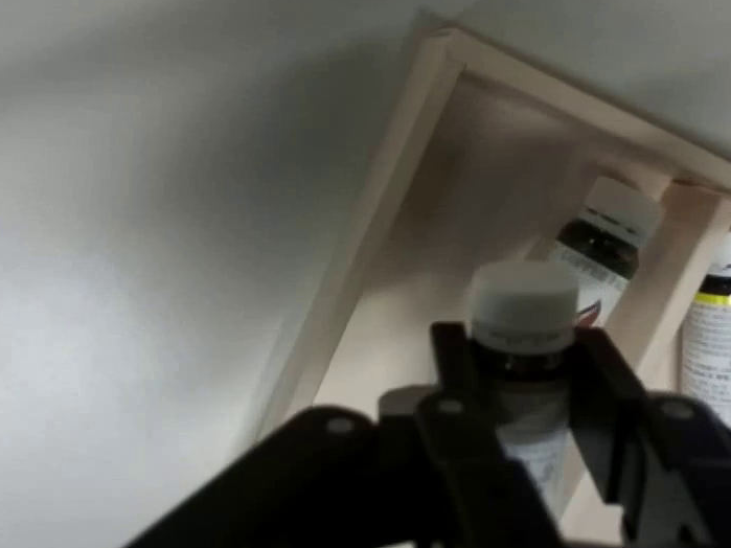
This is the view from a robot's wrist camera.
In this image, the depth of the divider at x=672, y=267 is roughly 0.22 m.
In this image, the depth of point x=174, y=92 is roughly 0.20 m.
In this image, the depth of point x=282, y=101 is roughly 0.21 m.
